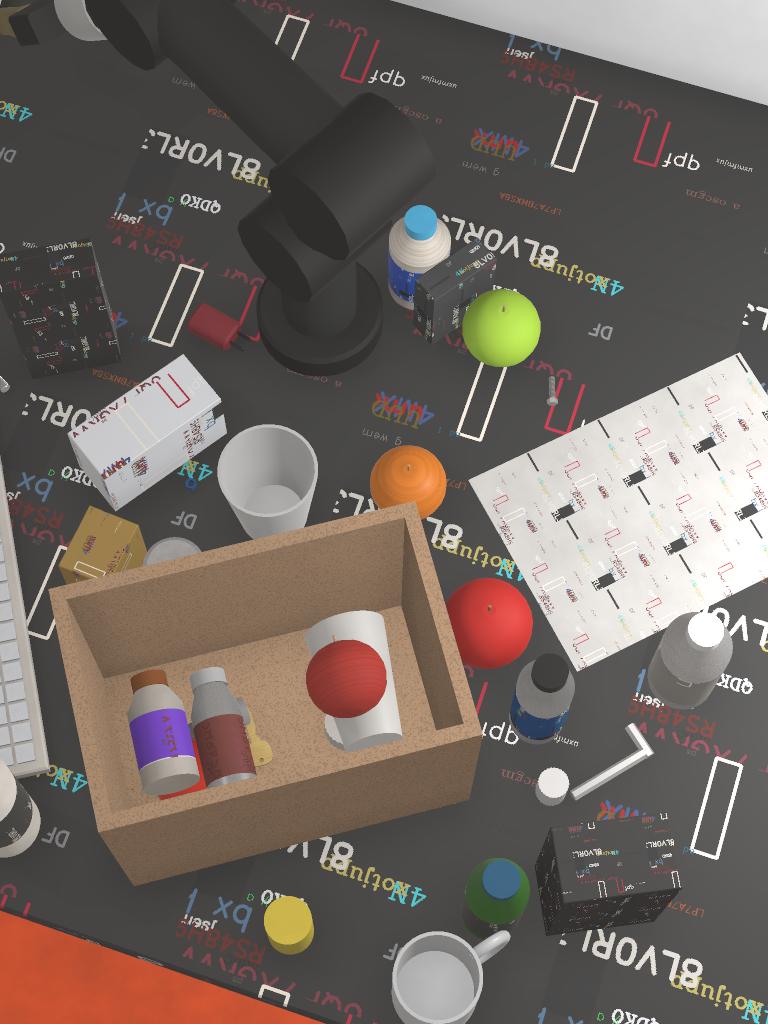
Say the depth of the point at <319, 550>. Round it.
5 ft
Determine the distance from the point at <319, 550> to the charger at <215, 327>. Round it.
1 ft
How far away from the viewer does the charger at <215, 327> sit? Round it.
6 ft
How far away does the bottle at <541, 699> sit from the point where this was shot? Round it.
5 ft
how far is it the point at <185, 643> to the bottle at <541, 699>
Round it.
1 ft
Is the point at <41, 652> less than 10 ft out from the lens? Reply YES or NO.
YES
